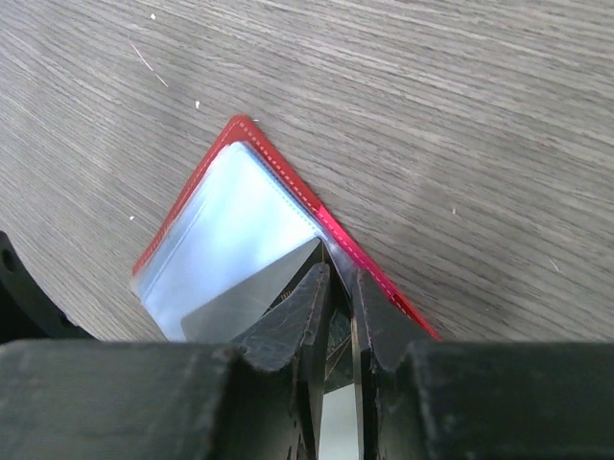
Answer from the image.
Can you tell how far the spot at pixel (x=433, y=279) is from the camera? In centimetres, please. 14
Less than 5 centimeters from the camera: is that where the spot at pixel (x=508, y=373) is? Yes
What's the camera's distance to the spot at pixel (x=545, y=27)? In centimetres, please. 12
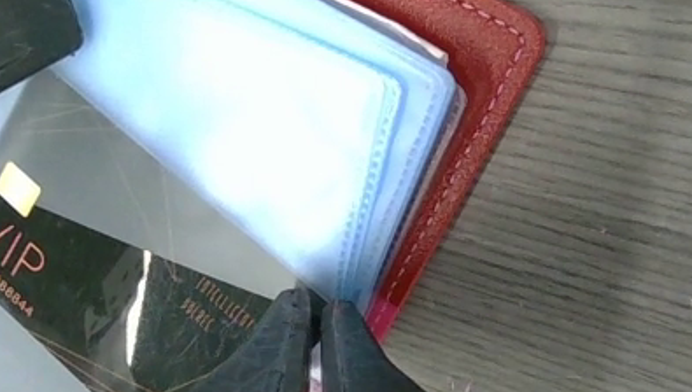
Can you tell how far the spot at pixel (x=610, y=240) is from the camera? In centimetres, please. 13
Less than 6 centimeters from the camera: is that where the spot at pixel (x=614, y=308) is? No
What's the camera's distance to the spot at pixel (x=489, y=56)? In centimetres, please. 13
